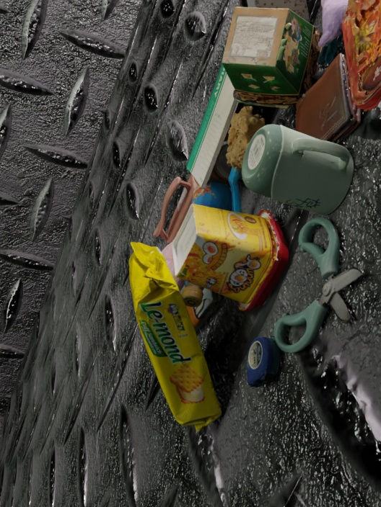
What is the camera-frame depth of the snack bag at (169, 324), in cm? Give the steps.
Opposite edges: (133, 241), (203, 426)
Real size parallel to the image plane ≈ 27.4 cm
Apparent size = √((203 - 133)² + (426 - 241)²) = 198 px
Focal length ≈ 660 px
Depth = focal length × real size / apparent size = 660 × 27.4 / 198 = 91.3 cm
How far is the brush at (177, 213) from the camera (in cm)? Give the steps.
Opposite edges: (192, 174), (162, 239)
Real size parallel to the image plane ≈ 13.1 cm
Apparent size = √((192 - 162)² + (239 - 174)²) = 72 px
Depth = focal length × real size / apparent size = 660 × 13.1 / 72 = 120.1 cm
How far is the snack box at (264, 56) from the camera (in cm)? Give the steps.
Opposite edges: (269, 8), (269, 105)
Real size parallel to the image plane ≈ 13.0 cm
Apparent size = 105 - 8 = 97 px
Depth = focal length × real size / apparent size = 660 × 13.0 / 97 = 88.5 cm
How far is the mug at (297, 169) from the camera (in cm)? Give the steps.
Opposite edges: (245, 152), (349, 187)
Real size parallel to the image plane ≈ 12.5 cm
Apparent size = √((349 - 245)² + (187 - 152)²) = 110 px
Depth = focal length × real size / apparent size = 660 × 12.5 / 110 = 75.0 cm
